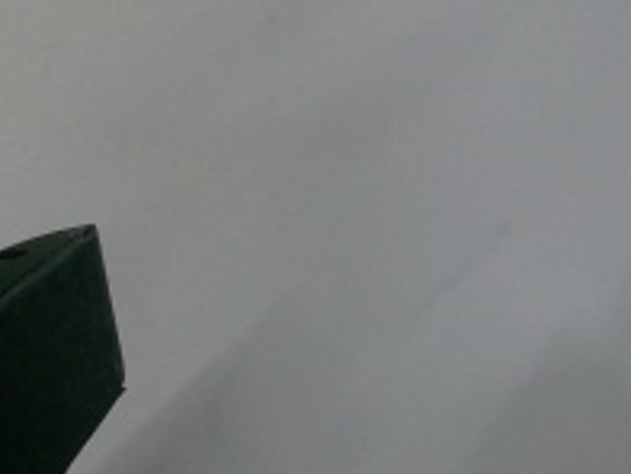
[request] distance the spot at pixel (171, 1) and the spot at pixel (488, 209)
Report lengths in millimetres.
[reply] 88 mm
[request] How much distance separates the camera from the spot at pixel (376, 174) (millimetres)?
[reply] 139 mm
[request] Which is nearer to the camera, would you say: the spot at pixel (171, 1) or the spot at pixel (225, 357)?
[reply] the spot at pixel (225, 357)
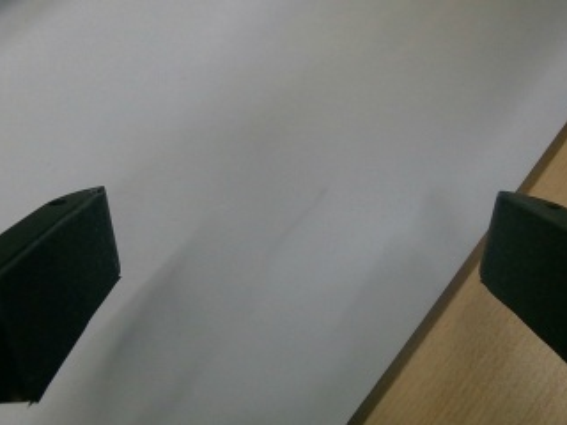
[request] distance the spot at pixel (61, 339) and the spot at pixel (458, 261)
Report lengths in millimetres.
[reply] 105 mm
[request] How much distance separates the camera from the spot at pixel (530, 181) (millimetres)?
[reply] 136 mm
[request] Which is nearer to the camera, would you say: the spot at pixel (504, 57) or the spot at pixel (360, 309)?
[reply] the spot at pixel (360, 309)
